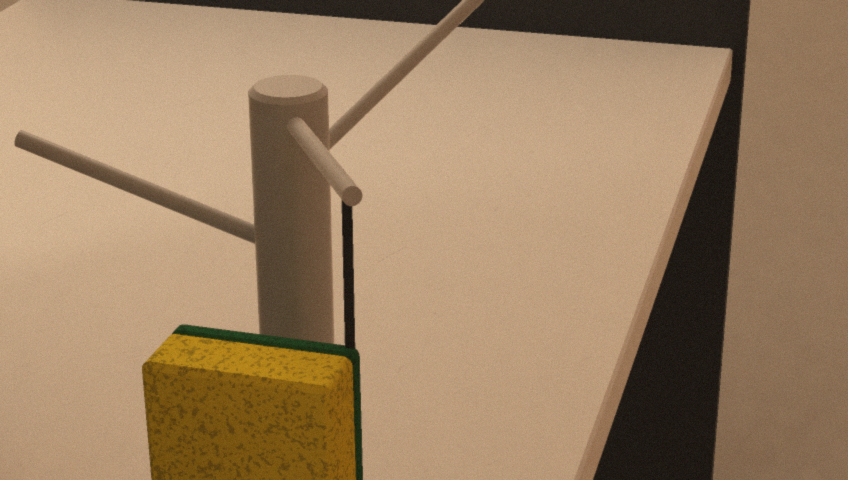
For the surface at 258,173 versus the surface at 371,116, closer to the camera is the surface at 258,173.
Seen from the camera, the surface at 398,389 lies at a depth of 92.4 cm.
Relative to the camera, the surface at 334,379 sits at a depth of 51.3 cm.
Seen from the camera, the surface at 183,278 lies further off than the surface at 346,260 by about 53.2 cm.
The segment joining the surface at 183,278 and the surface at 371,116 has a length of 30.3 cm.
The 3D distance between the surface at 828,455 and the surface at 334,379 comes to 164.2 cm.
